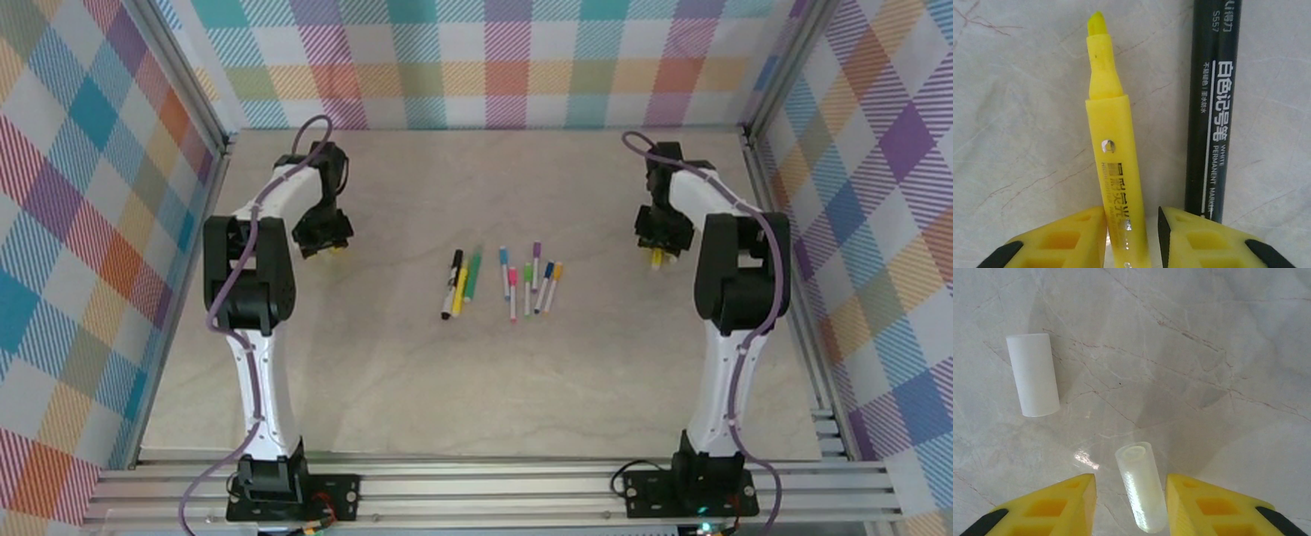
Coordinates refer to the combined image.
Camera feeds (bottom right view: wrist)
| distance from fingertips to the white cap @ <1033, 374> | 6.0 cm |
